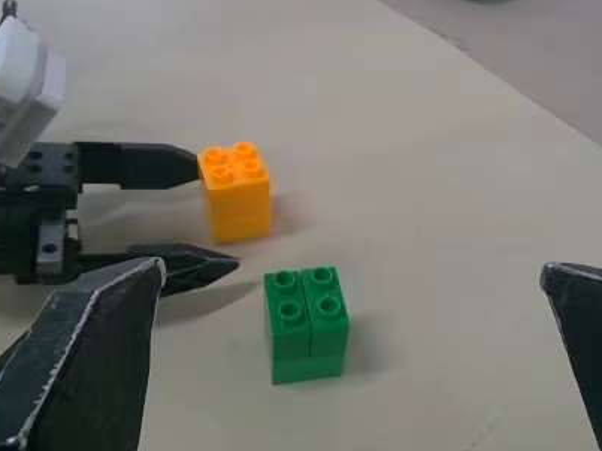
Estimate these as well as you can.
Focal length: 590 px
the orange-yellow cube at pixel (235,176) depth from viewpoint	28.6 centimeters.
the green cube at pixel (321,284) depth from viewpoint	23.9 centimeters.
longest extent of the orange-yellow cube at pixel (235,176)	4.5 centimeters.
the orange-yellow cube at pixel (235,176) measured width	3.1 centimeters.
